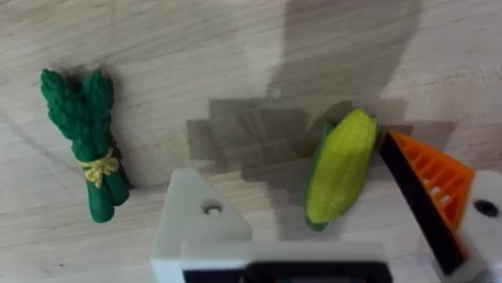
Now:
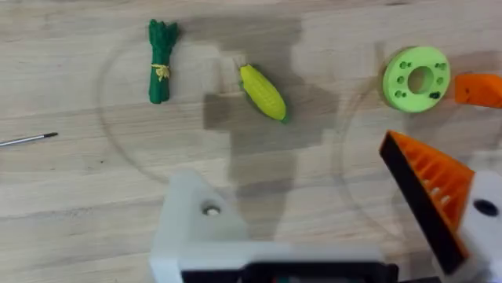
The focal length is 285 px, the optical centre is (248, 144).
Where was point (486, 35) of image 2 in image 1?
out of view
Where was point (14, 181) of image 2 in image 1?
out of view
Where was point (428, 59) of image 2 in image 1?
out of view
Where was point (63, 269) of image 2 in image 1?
out of view
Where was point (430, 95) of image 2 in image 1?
out of view
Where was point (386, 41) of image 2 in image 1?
out of view
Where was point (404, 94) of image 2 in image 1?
out of view
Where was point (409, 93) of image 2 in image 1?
out of view
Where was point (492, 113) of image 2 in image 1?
out of view
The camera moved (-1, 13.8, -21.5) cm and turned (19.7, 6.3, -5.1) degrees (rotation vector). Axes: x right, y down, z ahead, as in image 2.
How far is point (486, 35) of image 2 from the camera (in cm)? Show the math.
Same point in image 1: out of view, so can't triangulate
Depth by eye ≈ 41.6 cm
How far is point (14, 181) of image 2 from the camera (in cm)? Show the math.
Same point in image 1: out of view, so can't triangulate
Depth by eye ≈ 39.7 cm
